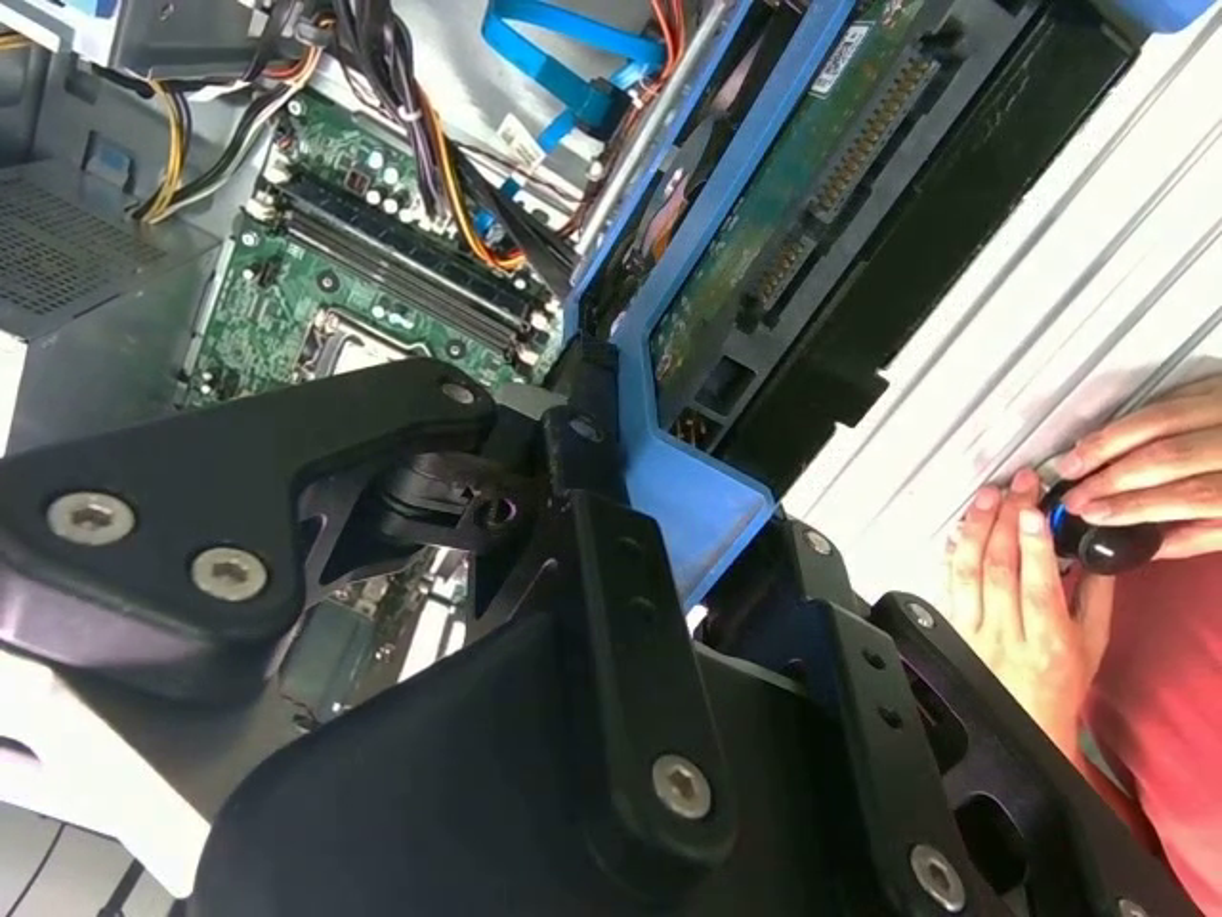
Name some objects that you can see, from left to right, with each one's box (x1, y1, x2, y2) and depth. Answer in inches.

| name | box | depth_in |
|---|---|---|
| black wire bundle | [170, 86, 292, 206] | 14.6 |
| green motherboard | [183, 94, 561, 407] | 15.5 |
| green circuit board | [185, 220, 523, 407] | 16.2 |
| green circuit board | [286, 92, 418, 212] | 14.5 |
| black wire bundle | [334, 0, 445, 216] | 11.2 |
| black wire bundle | [451, 141, 575, 294] | 13.0 |
| blue ribbon cable | [502, 61, 653, 197] | 12.7 |

